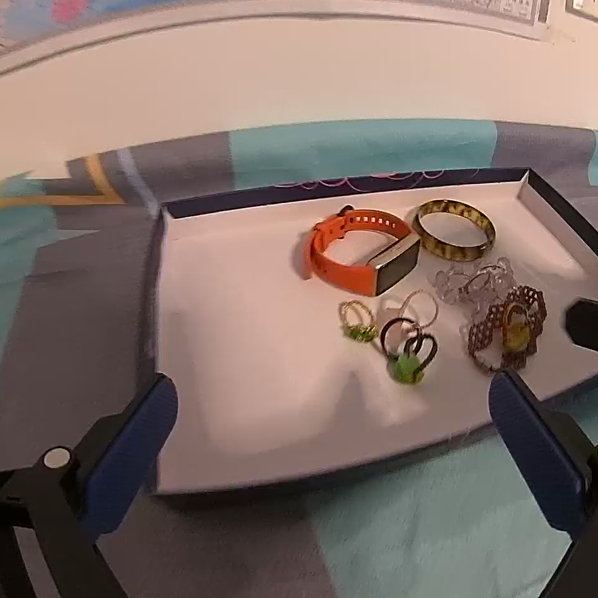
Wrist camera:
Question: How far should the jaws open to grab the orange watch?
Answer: 2.6 inches.

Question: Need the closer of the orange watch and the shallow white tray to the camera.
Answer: The shallow white tray.

